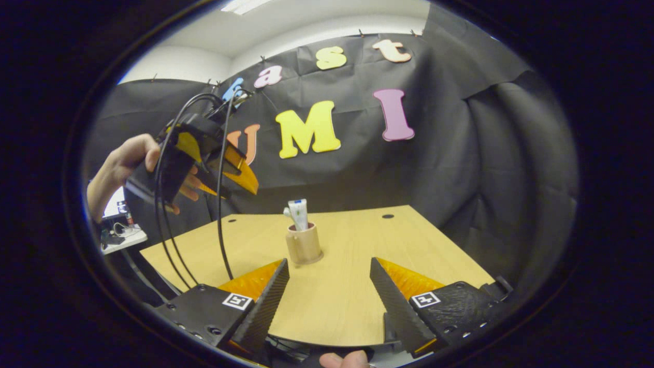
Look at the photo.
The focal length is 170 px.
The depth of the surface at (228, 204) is 99.5 centimeters.
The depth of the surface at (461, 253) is 26.2 centimeters.
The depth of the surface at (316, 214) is 82.3 centimeters.
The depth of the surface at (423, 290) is 7.4 centimeters.
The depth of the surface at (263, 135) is 92.1 centimeters.
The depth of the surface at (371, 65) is 70.2 centimeters.
